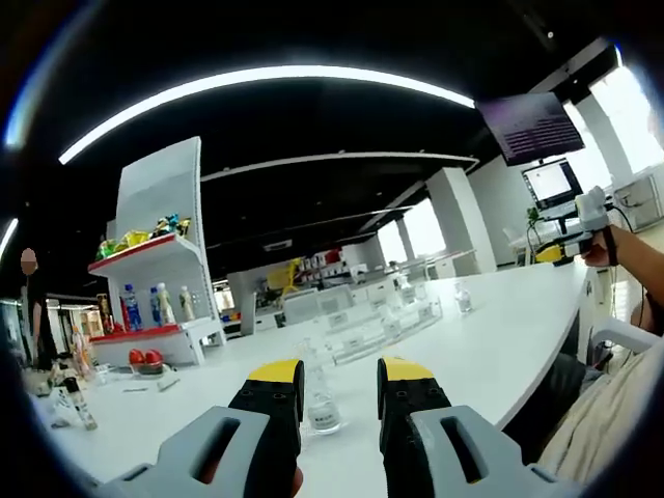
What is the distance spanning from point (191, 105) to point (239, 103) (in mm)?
547

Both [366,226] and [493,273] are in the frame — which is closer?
[493,273]

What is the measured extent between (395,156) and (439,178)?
1.53m

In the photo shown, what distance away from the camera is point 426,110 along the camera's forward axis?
259.5 cm

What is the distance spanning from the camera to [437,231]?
501.8 centimetres

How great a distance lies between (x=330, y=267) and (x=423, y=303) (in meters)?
5.36

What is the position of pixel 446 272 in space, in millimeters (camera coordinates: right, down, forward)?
(1689, 311, 3148)

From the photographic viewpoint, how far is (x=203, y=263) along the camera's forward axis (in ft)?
3.36

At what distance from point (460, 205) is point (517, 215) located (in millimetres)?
1571

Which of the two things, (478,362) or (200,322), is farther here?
(200,322)

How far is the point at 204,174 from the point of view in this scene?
251.9 centimetres

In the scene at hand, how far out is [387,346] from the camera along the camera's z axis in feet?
1.62

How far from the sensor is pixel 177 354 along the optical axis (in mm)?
605

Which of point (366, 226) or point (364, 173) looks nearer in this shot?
point (364, 173)

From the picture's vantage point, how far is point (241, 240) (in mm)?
5070

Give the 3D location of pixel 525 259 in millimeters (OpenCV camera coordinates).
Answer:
(2136, 84, 1840)

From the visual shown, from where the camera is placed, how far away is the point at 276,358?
610mm

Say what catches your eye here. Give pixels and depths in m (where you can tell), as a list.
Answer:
- white table (487, 342): 0.308 m
- monitor (549, 183)
- hanging screen (529, 128)
- white display shelf (158, 259): 0.809 m
- small clear bottle (323, 402)
- trouser leg (602, 414)
